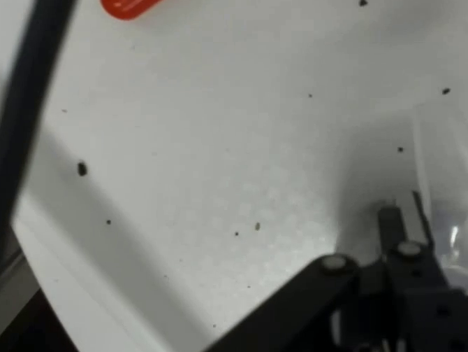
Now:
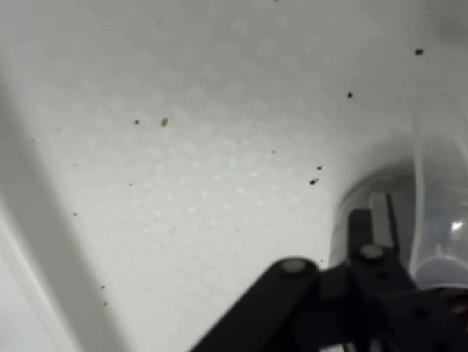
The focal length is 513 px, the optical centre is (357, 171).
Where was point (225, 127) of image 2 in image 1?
[306, 212]
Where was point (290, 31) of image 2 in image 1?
[329, 115]
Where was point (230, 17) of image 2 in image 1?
[277, 123]
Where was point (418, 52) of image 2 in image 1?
[443, 89]
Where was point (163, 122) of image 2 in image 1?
[255, 226]
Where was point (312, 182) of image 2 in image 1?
hidden
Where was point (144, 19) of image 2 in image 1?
[214, 150]
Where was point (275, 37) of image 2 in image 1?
[318, 124]
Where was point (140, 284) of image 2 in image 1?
out of view
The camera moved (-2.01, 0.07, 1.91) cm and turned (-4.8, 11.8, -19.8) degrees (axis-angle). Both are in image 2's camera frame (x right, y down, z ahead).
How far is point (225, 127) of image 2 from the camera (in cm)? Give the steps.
Same point in image 1: (306, 212)
Lens distortion: small
Without the rotation = (306, 212) rotated by (4.8, -11.8, 19.8) degrees = (194, 131)
Shift in x = 194 - 225 = -31 px
Pixels from centre = 194 - 357 = -163 px
Depth = (focal length · move right - pixels from centre · move ahead) / shift = (513 · (-2.01) - (-163) · 1.91) / (-31) = (-1031.13 - (-311.33)) / (-31) = -719.8 / (-31) = 23.2 cm
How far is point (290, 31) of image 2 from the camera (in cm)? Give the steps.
Same point in image 1: (329, 115)
Lens distortion: small
Without the rotation = (329, 115) rotated by (4.8, -11.8, 19.8) degrees = (251, 44)
Shift in x = 251 - 290 = -39 px
Pixels from centre = 251 - 357 = -106 px
Depth = (focal length · move right - pixels from centre · move ahead) / shift = (513 · (-2.01) - (-106) · 1.91) / (-39) = (-1031.13 - (-202.46)) / (-39) = -828.67 / (-39) = 21.2 cm
